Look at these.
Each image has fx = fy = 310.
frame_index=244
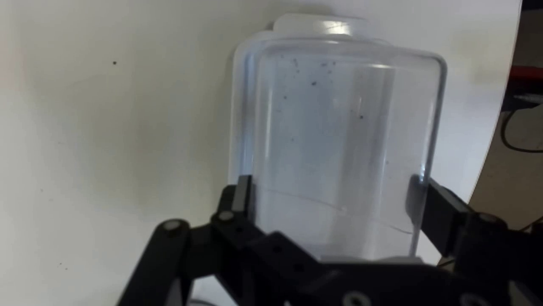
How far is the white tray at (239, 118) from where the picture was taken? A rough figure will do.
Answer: About 205 mm.
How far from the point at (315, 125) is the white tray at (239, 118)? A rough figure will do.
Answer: Somewhere around 50 mm.
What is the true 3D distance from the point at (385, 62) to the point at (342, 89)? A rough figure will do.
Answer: Looks like 31 mm.
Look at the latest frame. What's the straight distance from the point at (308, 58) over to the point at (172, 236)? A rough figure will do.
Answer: About 134 mm apart.
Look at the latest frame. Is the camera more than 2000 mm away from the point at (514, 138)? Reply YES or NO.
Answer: NO
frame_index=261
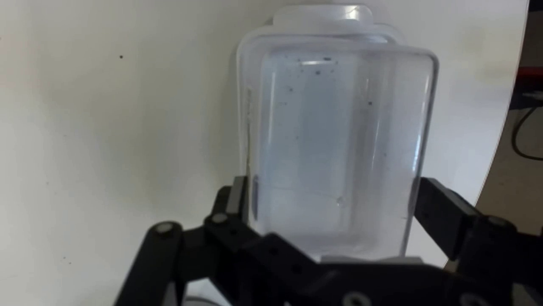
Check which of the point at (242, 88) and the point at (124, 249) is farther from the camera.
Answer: It's the point at (124, 249).
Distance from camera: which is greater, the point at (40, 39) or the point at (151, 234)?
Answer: The point at (40, 39), I'd say.
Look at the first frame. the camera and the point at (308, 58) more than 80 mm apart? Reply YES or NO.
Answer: YES
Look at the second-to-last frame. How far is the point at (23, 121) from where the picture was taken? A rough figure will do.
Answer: The depth is 202 mm.
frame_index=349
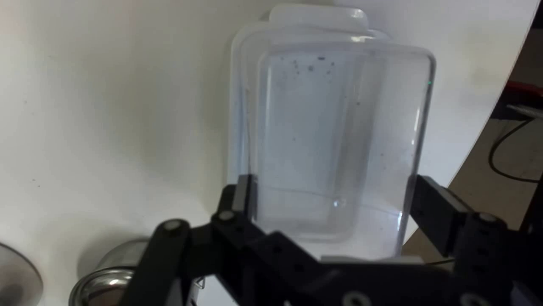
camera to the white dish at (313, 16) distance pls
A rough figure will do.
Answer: The camera is 192 mm from the white dish at (313, 16).
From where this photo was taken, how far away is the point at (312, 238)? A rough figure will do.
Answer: 223 mm.
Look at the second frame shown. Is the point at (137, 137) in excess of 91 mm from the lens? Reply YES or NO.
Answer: YES
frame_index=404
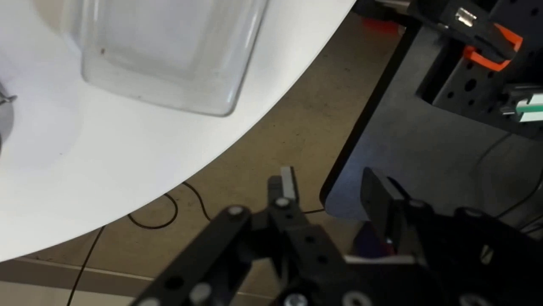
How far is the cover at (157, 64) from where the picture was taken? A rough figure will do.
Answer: 223 mm from the camera.
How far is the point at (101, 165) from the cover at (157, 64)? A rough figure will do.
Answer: ~97 mm
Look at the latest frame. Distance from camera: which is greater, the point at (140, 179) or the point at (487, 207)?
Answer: The farther one is the point at (487, 207).
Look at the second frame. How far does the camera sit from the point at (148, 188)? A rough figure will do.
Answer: I'd say 223 mm.
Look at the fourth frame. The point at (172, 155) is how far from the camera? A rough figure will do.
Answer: It's roughly 262 mm from the lens.
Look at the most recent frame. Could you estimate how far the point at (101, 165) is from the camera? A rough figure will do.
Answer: Looks like 252 mm.
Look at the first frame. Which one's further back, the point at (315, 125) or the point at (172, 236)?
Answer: The point at (315, 125) lies farther out.
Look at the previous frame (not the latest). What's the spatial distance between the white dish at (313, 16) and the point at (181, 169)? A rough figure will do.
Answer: approx 141 mm
